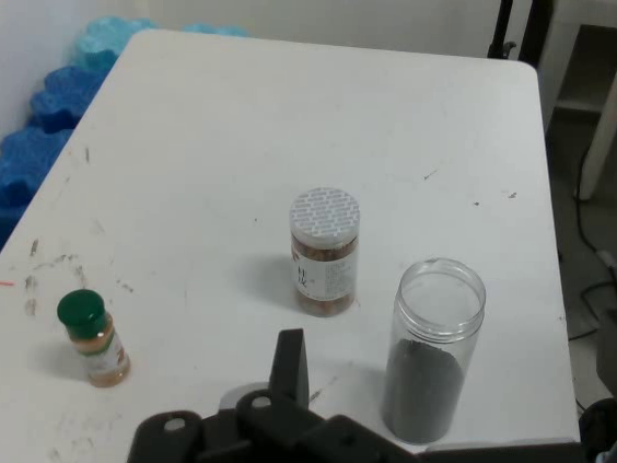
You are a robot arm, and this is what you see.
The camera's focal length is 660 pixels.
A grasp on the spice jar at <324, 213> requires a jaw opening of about 5.9 cm.
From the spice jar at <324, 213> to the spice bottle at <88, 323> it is 21.6 cm.
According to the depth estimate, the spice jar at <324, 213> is 58.8 cm from the camera.
